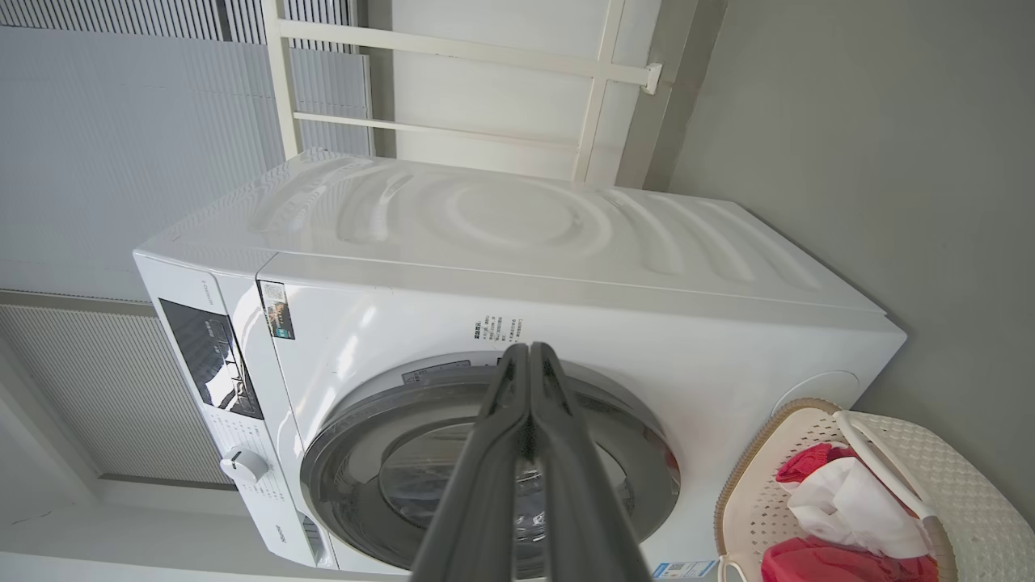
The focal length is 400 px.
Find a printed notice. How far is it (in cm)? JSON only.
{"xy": [497, 328], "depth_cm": 42.3}
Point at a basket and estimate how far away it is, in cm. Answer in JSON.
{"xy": [753, 498], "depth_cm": 51.6}
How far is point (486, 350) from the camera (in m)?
0.431
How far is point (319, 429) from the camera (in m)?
0.456
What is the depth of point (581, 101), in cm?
113.9
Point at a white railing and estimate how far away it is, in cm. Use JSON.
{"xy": [559, 65], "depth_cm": 104.1}
